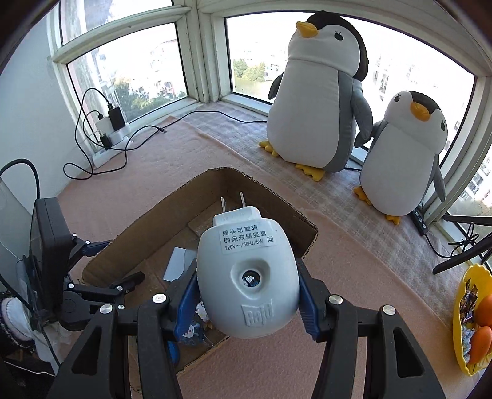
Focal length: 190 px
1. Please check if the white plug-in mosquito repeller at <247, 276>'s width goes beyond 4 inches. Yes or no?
No
